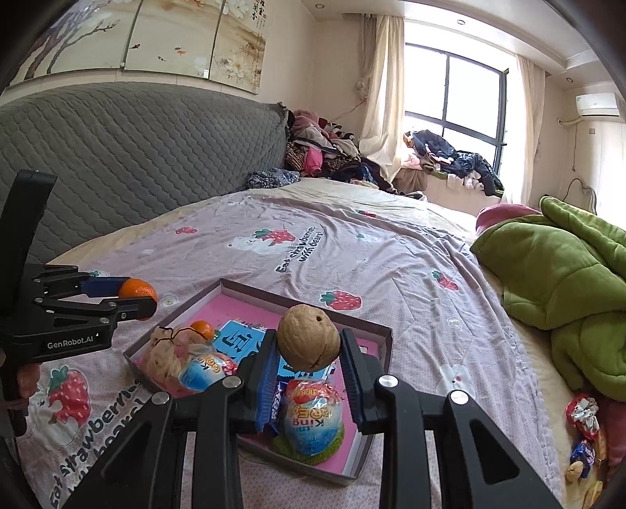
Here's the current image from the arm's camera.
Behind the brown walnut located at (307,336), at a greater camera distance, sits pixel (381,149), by 1.967m.
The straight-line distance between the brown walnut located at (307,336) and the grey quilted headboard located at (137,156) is 0.947m.
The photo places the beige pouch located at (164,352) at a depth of 0.228m.
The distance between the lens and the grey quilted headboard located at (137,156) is 0.634m.
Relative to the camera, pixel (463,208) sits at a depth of 2.293m.
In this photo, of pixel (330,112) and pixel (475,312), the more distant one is pixel (330,112).
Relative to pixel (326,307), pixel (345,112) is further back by 1.796m.
